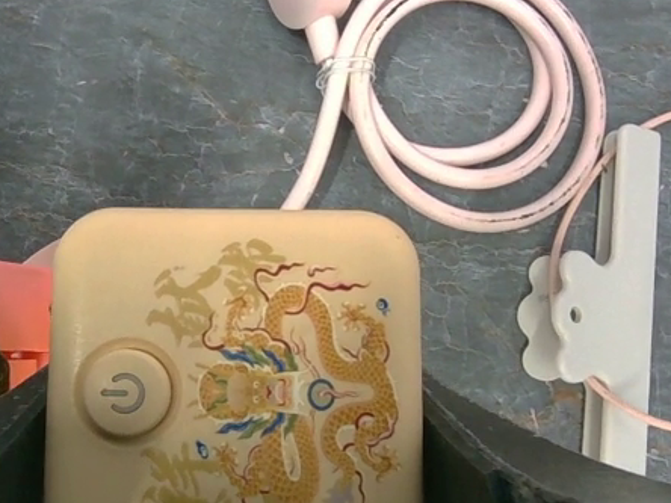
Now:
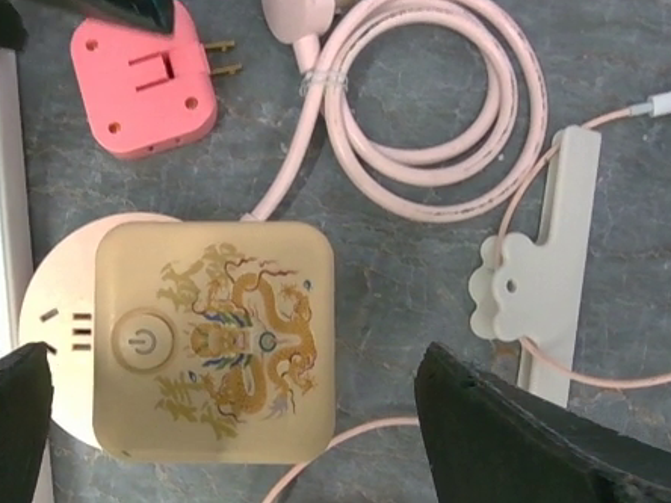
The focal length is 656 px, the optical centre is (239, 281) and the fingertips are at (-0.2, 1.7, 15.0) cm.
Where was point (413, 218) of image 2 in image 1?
[463, 227]
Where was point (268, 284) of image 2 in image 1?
[321, 304]
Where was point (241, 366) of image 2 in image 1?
[279, 433]
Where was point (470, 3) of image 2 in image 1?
out of view
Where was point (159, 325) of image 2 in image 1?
[150, 367]
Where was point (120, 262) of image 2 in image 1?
[90, 268]
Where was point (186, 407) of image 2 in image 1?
[192, 500]
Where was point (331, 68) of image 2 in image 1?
[355, 53]
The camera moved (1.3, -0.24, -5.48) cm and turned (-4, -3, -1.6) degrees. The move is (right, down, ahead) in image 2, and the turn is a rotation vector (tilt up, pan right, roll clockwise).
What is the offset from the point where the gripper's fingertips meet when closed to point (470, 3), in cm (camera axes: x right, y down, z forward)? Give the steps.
Match in image 1: out of view, so can't triangulate
Depth ≈ 29.1 cm
Right of the camera ≈ 10.3 cm
Down from the camera ≈ -12.5 cm
From the fingertips = (right, down, depth) - fingertips = (10.3, -12.5, 29.1) - (-0.2, 1.7, 15.0) = (10.5, -14.2, 14.1) cm
If I closed now, would that point be between the fingertips? no
